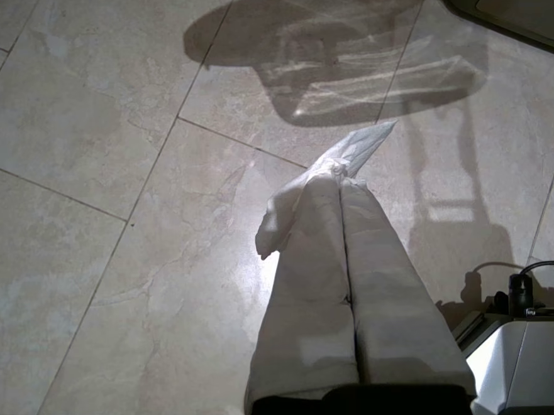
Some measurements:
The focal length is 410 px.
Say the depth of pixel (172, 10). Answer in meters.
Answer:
0.819 m
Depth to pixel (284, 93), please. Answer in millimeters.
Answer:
788 mm
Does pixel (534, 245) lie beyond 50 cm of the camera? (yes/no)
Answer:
yes
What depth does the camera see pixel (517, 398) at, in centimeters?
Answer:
44.9 cm
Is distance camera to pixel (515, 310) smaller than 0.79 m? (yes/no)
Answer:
yes
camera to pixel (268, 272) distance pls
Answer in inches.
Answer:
29.1 in
